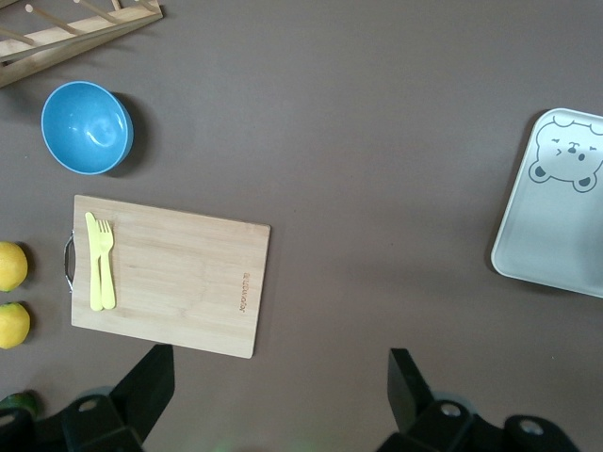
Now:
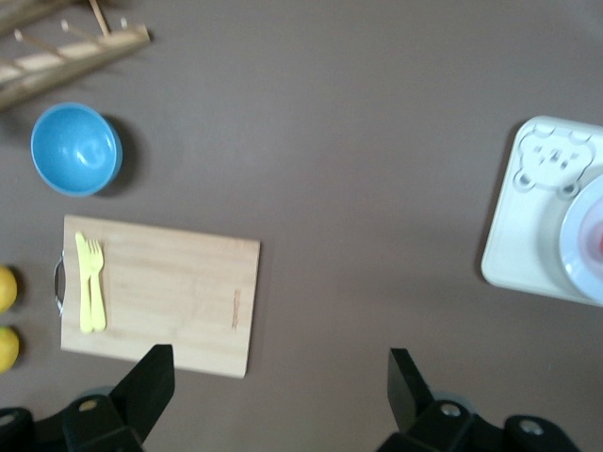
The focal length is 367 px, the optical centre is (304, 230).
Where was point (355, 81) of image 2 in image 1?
[372, 64]
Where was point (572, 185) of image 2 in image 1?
[588, 178]
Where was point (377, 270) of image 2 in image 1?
[386, 258]
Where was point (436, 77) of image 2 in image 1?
[456, 63]
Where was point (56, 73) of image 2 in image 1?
[66, 48]
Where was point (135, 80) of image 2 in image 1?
[146, 57]
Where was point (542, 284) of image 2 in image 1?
[553, 276]
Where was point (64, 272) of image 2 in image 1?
[74, 251]
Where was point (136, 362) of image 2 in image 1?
[144, 341]
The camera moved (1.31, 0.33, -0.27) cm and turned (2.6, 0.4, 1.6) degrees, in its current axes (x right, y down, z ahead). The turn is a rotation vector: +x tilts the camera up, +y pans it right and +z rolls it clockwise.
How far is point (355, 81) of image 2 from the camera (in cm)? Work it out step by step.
In image 1: (372, 64)
Lens distortion: small
Corrected for the turn = (372, 64) rotated by (-2.6, -0.4, -1.6) degrees = (364, 82)
Disparity in x = 364 - 355 = 9 px, too small to triangulate
Depth ≈ 56.3 cm
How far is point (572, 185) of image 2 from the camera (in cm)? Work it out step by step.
In image 1: (588, 178)
Lens distortion: small
Corrected for the turn = (588, 178) rotated by (-2.6, -0.4, -1.6) degrees = (581, 187)
Disparity in x = 581 - 572 = 9 px, too small to triangulate
Depth ≈ 56.3 cm
